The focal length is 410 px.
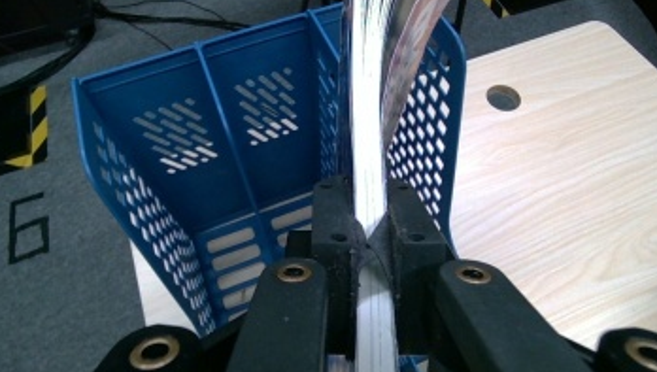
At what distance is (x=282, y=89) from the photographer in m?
0.353

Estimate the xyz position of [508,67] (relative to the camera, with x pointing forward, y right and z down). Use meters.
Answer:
(0.640, 0.281, -0.185)

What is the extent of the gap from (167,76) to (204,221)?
222 mm

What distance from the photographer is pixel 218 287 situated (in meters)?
0.466

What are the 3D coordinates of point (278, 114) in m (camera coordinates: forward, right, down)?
(0.377, -0.046, -0.066)

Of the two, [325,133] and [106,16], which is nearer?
[325,133]

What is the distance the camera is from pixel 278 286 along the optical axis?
0.230 feet

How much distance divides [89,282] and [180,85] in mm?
1092

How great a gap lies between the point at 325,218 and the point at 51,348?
1.299m

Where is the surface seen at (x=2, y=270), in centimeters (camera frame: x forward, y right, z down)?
(118.2, -95.4, 24.9)

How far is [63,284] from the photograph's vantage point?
3.809 ft

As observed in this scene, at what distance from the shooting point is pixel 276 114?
0.376 metres

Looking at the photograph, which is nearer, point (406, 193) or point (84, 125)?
point (406, 193)

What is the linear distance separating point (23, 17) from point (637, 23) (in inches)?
90.62

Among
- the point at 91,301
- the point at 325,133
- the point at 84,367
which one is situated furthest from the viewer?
the point at 91,301

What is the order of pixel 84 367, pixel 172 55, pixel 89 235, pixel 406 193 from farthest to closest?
pixel 89 235, pixel 84 367, pixel 172 55, pixel 406 193

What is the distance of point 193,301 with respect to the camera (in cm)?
37.2

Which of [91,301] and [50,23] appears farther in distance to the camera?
[50,23]

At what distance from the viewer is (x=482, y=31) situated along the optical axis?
5.165ft

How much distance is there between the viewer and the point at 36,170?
4.430 ft

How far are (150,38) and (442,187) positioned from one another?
64.38 inches

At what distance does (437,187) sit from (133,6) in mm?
1829

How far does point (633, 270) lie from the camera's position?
48.0 centimetres
